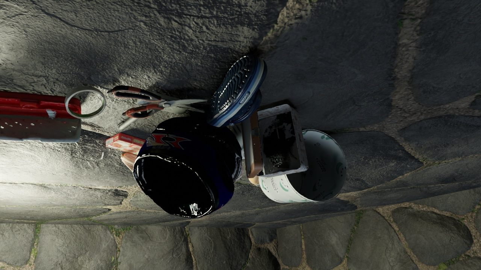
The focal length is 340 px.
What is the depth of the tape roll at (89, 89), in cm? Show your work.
Opposite edges: (64, 102), (106, 102)
Real span parallel to the image plane ≈ 9.4 cm
Span in pixels = 106 − 64 = 42 px
Distance from the camera = focal length × real span ÷ span in pixels = 340 × 9.4 ÷ 42 = 76.1 cm
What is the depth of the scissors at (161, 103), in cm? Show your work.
Opposite edges: (107, 92), (198, 109)
Real span parallel to the image plane ≈ 21.5 cm
Span in pixels = √((198 − 107)² + (109 − 92)²) = 93 px
Distance from the camera = focal length × real span ÷ span in pixels = 340 × 21.5 ÷ 93 = 78.6 cm
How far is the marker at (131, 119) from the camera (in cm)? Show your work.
Opposite edges: (118, 129), (141, 112)
Real span parallel to the image plane ≈ 7.6 cm
Span in pixels = √((141 − 118)² + (129 − 112)²) = 29 px
Distance from the camera = focal length × real span ÷ span in pixels = 340 × 7.6 ÷ 29 = 89.1 cm
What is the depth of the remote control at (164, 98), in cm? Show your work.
Opposite edges: (137, 99), (185, 111)
Real span parallel to the image plane ≈ 12.1 cm
Span in pixels = √((185 − 137)² + (111 − 99)²) = 49 px
Distance from the camera = focal length × real span ÷ span in pixels = 340 × 12.1 ÷ 49 = 84.0 cm
